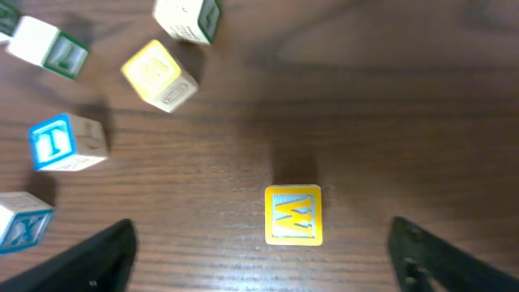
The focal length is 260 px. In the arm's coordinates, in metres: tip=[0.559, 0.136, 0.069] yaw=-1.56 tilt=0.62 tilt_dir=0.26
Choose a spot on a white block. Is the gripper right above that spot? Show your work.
White block: at (26, 213)
Going straight down, the gripper lands at: (271, 225)
Offset right in the picture ~ -0.170 m
Offset up in the picture ~ 0.000 m
Picture right, in the arm's axes = (cos(yaw), sin(yaw)) = (cos(-1.56), sin(-1.56)) = (0.011, -1.000)
Picture up, in the arm's axes = (-sin(yaw), cos(yaw)) = (1.000, 0.011)
Move = offset right * picture right + offset up * picture up = -0.170 * (0.011, -1.000) + 0.000 * (1.000, 0.011) = (-0.002, 0.170) m
Target = tip + move = (0.559, 0.136) + (-0.002, 0.170) = (0.557, 0.306) m
Length of the move = sqrt((-0.002)**2 + 0.170**2) = 0.170 m
Lined up (within 0.02 m)? 0.170 >= 0.02, so no
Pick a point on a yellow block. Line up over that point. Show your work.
Yellow block: at (293, 201)
Going straight down, the gripper lands at: (271, 225)
Offset right in the picture ~ 0.011 m
Offset up in the picture ~ 0.012 m
Picture right, in the arm's axes = (cos(yaw), sin(yaw)) = (cos(-1.56), sin(-1.56)) = (0.011, -1.000)
Picture up, in the arm's axes = (-sin(yaw), cos(yaw)) = (1.000, 0.011)
Move = offset right * picture right + offset up * picture up = 0.011 * (0.011, -1.000) + 0.012 * (1.000, 0.011) = (0.012, -0.011) m
Target = tip + move = (0.559, 0.136) + (0.012, -0.011) = (0.571, 0.125) m
Length of the move = sqrt(0.012**2 + (-0.011)**2) = 0.016 m
Lined up before the move (within 0.02 m)? 0.016 < 0.02, so yes
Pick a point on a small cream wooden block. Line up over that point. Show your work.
Small cream wooden block: at (165, 85)
Going straight down, the gripper lands at: (271, 225)
Offset right in the picture ~ -0.065 m
Offset up in the picture ~ 0.080 m
Picture right, in the arm's axes = (cos(yaw), sin(yaw)) = (cos(-1.56), sin(-1.56)) = (0.011, -1.000)
Picture up, in the arm's axes = (-sin(yaw), cos(yaw)) = (1.000, 0.011)
Move = offset right * picture right + offset up * picture up = -0.065 * (0.011, -1.000) + 0.080 * (1.000, 0.011) = (0.079, 0.066) m
Target = tip + move = (0.559, 0.136) + (0.079, 0.066) = (0.638, 0.202) m
Length of the move = sqrt(0.079**2 + 0.066**2) = 0.103 m
Lined up before the move (within 0.02 m)? 0.103 >= 0.02, so no
